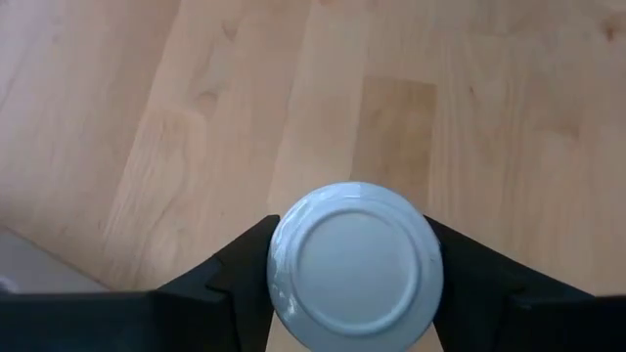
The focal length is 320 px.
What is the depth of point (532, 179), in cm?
19.2
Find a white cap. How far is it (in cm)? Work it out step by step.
Location: (355, 268)
Endpoints: (268, 266), (441, 266)
Span in pixels = 441 - 268 = 173 px
Actual span ≈ 4.1 cm
Distance = focal length · actual span / span in pixels = 320 · 4.1 / 173 = 7.6 cm
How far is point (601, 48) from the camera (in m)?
0.21
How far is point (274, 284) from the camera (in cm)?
7.5
